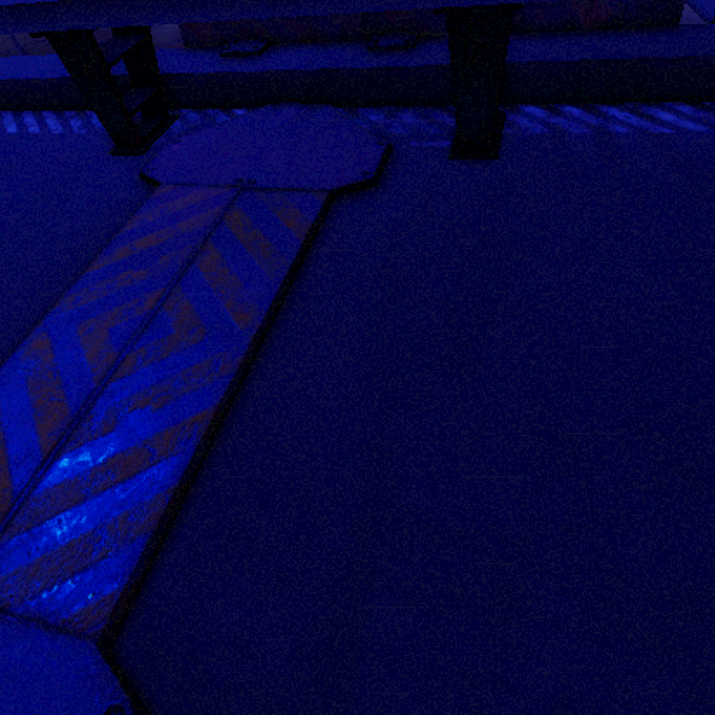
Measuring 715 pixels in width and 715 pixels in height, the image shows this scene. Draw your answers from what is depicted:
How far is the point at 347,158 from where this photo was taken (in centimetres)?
231

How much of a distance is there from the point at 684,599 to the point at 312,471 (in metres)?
0.81

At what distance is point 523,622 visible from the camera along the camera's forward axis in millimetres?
1056

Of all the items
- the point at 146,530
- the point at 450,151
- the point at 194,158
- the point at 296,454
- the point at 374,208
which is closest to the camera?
the point at 146,530

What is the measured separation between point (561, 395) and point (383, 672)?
782 mm

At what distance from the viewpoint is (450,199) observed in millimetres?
2072

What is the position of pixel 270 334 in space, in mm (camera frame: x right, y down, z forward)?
(-265, -67, 1687)

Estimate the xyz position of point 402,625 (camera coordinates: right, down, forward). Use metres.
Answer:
(0.09, 0.53, 1.07)

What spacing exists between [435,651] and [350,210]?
61.0 inches

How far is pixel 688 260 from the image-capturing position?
1.70m

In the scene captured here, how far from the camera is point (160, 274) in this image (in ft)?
6.30

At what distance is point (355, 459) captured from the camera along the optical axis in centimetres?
135

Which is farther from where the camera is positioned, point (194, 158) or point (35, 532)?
point (194, 158)

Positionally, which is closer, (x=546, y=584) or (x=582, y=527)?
(x=546, y=584)

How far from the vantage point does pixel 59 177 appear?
2.58m

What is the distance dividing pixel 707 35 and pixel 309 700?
2925 mm

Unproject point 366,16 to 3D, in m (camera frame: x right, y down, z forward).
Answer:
(0.04, -1.70, 2.82)

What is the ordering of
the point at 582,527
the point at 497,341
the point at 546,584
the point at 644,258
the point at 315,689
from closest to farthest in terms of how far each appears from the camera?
the point at 315,689, the point at 546,584, the point at 582,527, the point at 497,341, the point at 644,258

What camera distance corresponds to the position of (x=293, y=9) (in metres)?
1.93

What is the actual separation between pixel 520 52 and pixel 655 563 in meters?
2.30

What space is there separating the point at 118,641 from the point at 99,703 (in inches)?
4.8

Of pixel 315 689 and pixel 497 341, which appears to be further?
pixel 497 341

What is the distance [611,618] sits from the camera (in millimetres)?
1043
